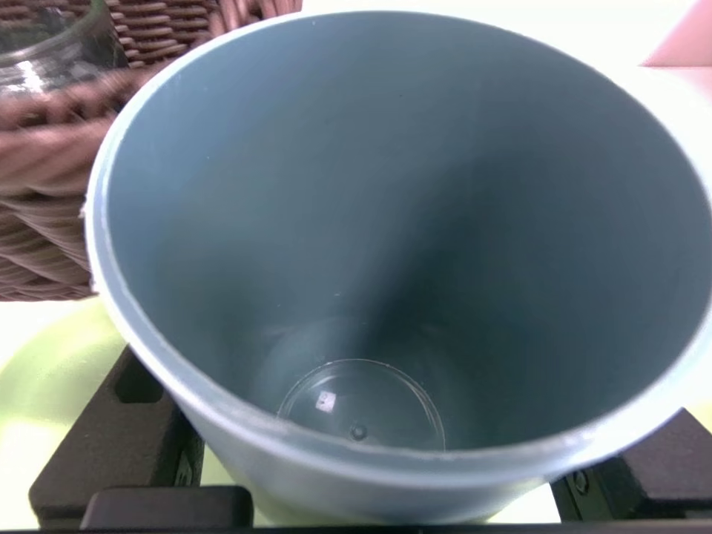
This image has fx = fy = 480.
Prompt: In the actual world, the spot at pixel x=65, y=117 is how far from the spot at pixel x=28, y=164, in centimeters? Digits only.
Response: 1.0

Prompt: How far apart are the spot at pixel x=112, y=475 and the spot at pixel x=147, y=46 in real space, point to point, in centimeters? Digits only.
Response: 23.8

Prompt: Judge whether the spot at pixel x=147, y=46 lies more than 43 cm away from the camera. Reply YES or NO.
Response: NO.

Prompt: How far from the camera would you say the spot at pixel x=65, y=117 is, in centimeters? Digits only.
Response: 7.5

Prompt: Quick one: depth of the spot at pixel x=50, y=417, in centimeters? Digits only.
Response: 14.5

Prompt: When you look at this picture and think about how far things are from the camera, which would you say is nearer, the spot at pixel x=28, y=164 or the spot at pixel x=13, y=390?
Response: spot at pixel x=28, y=164

